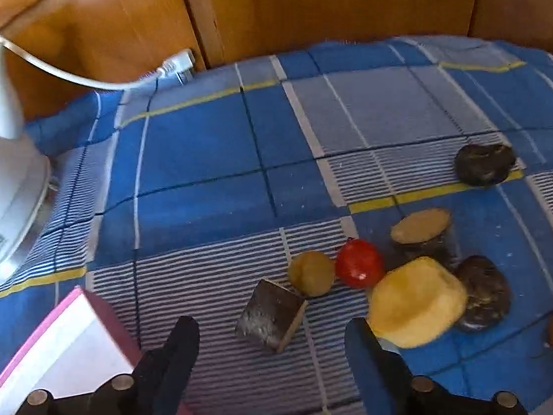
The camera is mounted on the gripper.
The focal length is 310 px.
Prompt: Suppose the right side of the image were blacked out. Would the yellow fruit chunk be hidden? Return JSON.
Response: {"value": "yes"}

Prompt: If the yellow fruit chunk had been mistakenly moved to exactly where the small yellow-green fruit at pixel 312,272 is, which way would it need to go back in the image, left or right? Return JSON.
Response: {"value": "right"}

